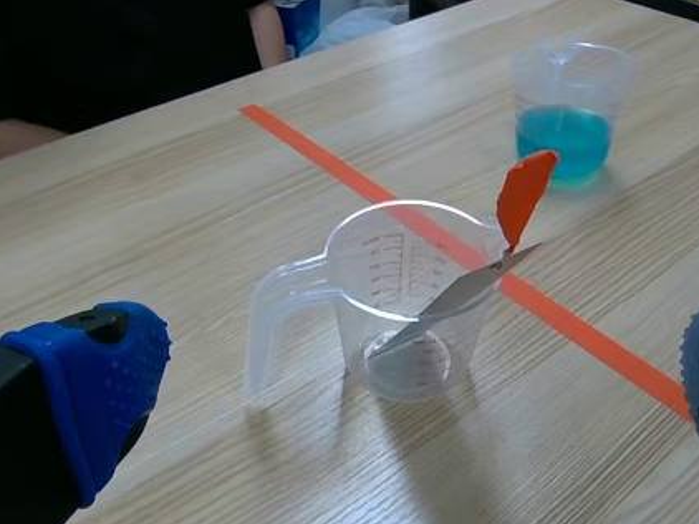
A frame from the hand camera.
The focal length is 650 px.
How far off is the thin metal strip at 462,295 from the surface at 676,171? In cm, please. 35.3 centimeters
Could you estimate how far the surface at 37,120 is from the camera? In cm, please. 74.2 centimeters
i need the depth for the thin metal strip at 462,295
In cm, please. 28.7 centimeters
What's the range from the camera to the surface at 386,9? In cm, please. 268.0 centimeters
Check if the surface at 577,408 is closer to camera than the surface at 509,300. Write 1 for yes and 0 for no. 1
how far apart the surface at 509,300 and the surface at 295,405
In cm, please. 16.0 centimeters
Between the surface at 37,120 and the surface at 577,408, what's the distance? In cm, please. 65.3 centimeters
